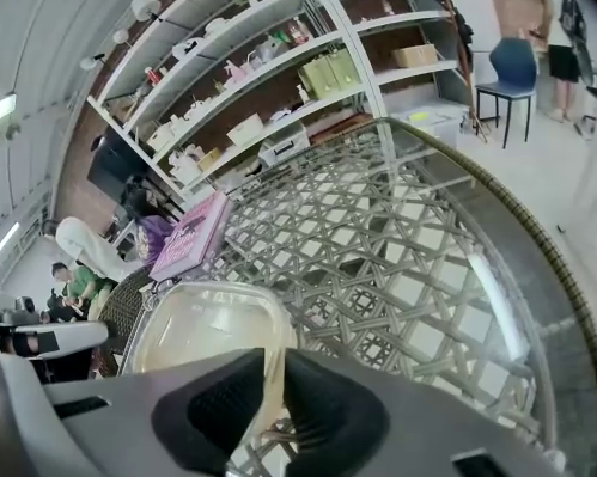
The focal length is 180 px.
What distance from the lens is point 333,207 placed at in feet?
0.811

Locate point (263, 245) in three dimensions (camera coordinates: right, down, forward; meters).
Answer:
(-0.052, 0.010, 0.267)

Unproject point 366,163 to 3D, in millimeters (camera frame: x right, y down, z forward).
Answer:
(111, -123, 284)

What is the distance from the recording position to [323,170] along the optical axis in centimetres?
33.3

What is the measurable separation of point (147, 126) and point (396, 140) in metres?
2.483

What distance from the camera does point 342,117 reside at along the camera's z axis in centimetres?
174.8

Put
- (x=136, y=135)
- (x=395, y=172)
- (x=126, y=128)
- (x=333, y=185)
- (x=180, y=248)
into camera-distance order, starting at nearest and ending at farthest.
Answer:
1. (x=395, y=172)
2. (x=333, y=185)
3. (x=180, y=248)
4. (x=126, y=128)
5. (x=136, y=135)

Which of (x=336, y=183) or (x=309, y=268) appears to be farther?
(x=336, y=183)

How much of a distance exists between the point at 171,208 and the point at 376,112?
8.416ft

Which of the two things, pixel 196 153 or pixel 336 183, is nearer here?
pixel 336 183

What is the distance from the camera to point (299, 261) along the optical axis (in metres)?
0.214

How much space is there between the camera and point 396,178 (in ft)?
0.745

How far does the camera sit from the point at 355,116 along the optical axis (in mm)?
1632

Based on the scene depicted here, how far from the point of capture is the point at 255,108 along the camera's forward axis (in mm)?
1694

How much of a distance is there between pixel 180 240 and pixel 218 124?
201.2 centimetres

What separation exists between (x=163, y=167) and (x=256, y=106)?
128.2cm

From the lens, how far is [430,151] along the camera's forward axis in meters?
0.230

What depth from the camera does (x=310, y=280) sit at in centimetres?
19.0

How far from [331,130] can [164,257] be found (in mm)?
1770

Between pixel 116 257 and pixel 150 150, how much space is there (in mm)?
1194

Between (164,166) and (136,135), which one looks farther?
(164,166)

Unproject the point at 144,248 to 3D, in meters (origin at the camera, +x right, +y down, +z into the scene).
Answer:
(-1.136, 0.041, 1.061)

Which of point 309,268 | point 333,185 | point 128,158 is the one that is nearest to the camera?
point 309,268
